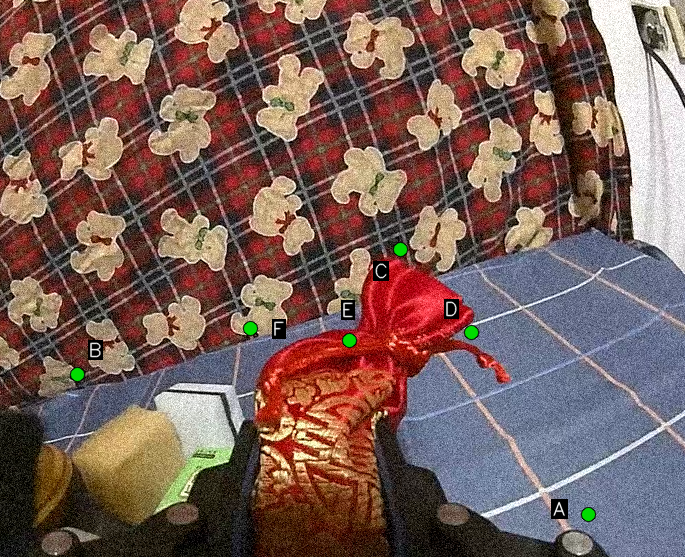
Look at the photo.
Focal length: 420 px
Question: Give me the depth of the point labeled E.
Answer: 122 mm

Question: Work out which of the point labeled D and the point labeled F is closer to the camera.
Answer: the point labeled D

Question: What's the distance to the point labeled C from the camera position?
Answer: 450 mm

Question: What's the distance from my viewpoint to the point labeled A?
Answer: 155 mm

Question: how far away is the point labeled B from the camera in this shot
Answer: 425 mm

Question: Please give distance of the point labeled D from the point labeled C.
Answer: 137 mm

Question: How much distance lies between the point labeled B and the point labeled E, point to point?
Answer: 449 mm

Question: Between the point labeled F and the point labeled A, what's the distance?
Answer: 377 mm

